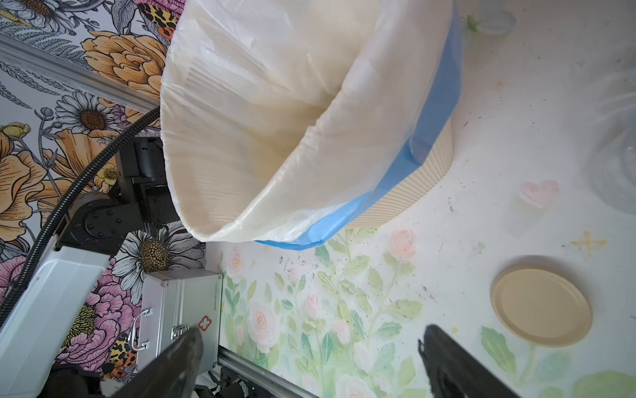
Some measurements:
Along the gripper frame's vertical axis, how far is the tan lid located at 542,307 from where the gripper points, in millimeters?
122 down
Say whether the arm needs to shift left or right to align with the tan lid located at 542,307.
right
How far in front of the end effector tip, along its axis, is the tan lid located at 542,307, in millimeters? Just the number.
121
